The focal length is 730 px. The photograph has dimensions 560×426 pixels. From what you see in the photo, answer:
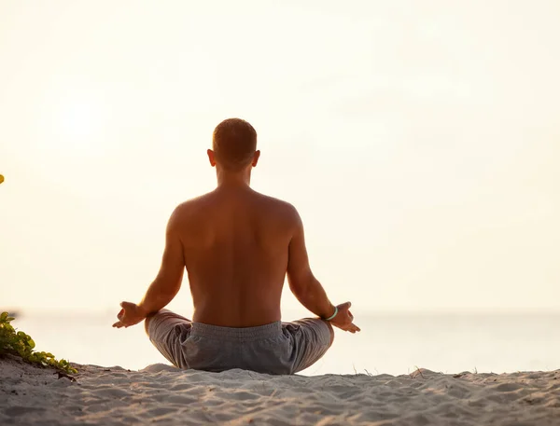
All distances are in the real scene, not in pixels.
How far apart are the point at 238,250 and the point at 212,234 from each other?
8.9 inches

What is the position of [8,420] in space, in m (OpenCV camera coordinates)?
(-1.40, 1.08, 3.77)

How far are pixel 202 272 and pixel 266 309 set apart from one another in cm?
56

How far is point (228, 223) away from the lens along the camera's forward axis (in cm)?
539

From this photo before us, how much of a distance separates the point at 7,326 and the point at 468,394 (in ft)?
10.7

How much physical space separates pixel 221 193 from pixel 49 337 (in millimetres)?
31344

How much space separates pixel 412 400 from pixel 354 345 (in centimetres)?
2817

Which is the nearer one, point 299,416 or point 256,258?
point 299,416

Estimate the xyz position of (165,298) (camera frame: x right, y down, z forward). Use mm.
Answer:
(-897, 674, 5719)

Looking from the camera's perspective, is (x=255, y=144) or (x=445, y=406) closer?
(x=445, y=406)

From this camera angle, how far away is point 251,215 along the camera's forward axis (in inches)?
213

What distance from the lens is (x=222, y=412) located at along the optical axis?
3.95m

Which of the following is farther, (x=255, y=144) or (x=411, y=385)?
(x=255, y=144)

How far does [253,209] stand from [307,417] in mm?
1934

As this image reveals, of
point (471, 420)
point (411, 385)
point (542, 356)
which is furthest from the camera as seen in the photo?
point (542, 356)

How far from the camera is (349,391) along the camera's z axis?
14.9ft

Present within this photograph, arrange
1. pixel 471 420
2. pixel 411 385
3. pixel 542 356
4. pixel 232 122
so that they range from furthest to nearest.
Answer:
pixel 542 356 → pixel 232 122 → pixel 411 385 → pixel 471 420

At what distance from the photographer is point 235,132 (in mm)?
5520

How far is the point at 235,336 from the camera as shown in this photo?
5391mm

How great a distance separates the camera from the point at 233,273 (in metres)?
5.43

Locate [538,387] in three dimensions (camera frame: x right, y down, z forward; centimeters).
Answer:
(160, 108, 453)

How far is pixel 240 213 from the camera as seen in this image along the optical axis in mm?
5398

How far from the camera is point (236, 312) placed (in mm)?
5426
